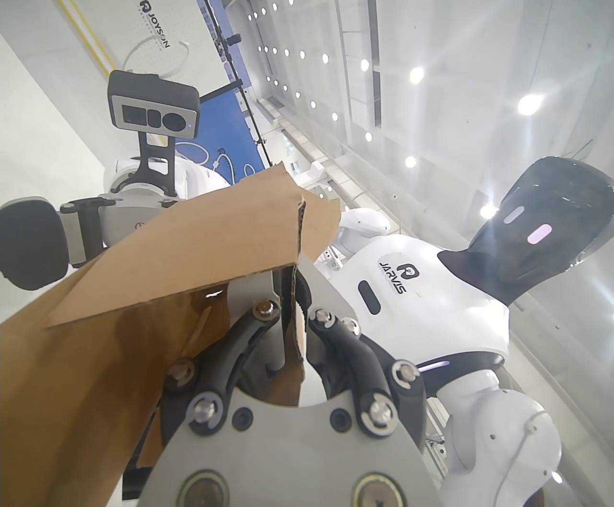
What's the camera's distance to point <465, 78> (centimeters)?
344.2 cm
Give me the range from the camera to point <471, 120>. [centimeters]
371.2 cm
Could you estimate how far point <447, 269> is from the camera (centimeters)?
39.4 cm
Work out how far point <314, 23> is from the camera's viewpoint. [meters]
5.015 m
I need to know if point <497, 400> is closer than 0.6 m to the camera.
yes
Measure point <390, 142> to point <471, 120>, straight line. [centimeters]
179.2 cm
